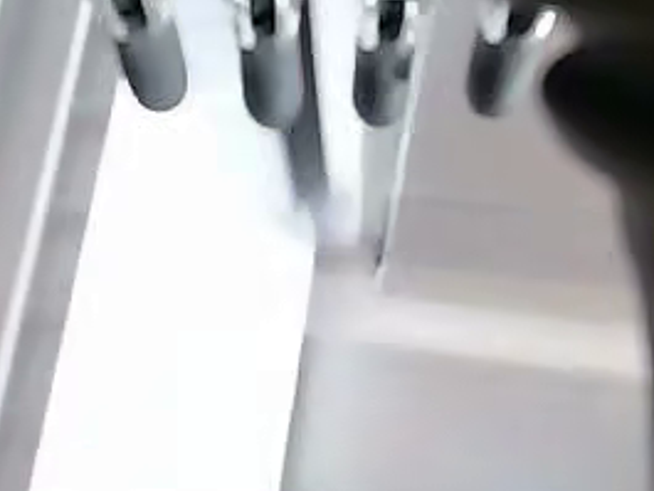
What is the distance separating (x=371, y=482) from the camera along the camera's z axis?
0.658 metres

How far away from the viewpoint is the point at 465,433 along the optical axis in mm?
662

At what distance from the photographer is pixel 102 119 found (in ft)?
0.702

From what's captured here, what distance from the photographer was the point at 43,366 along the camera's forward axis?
19.0 centimetres

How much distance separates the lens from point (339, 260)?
0.714 metres

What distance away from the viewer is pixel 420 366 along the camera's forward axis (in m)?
0.681

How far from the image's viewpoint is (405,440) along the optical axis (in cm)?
66.5
